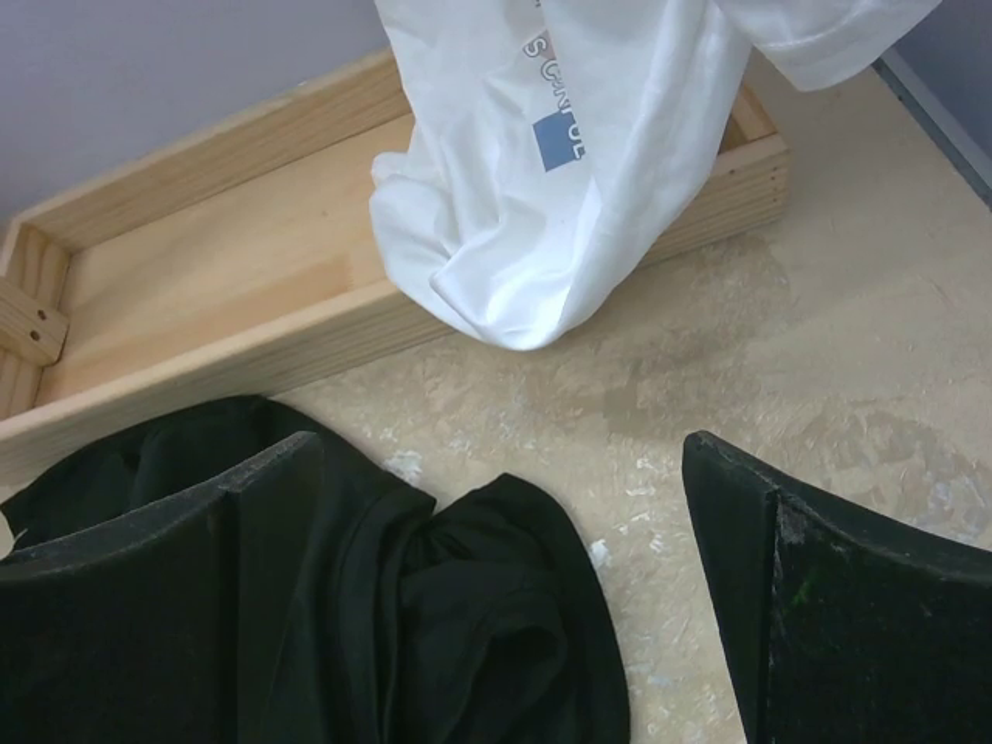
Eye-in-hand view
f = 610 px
[request] From the wrist camera, does the black cloth at 419,626 show up left or right of the gripper? Tell me briefly.
[reply] Looks like left.
[request] Please say distance from gripper finger tip until the wooden tray at 211,270. Answer in millimetres. Answer in a sentence.
[reply] The wooden tray at 211,270 is 418 mm away.
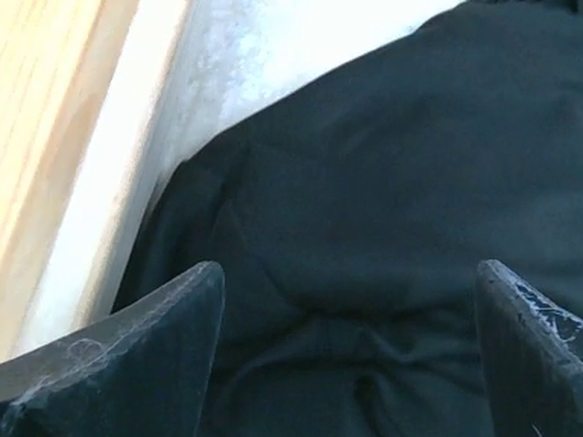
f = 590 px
[request] From the wrist camera, does the wooden tray at 37,0 show up left or right of the gripper? Tell me briefly.
[reply] Looks like left.
[request] Please say distance from gripper finger tip until the black cloth at 547,132. Answer in millimetres. Answer in a sentence.
[reply] The black cloth at 547,132 is 102 mm away.
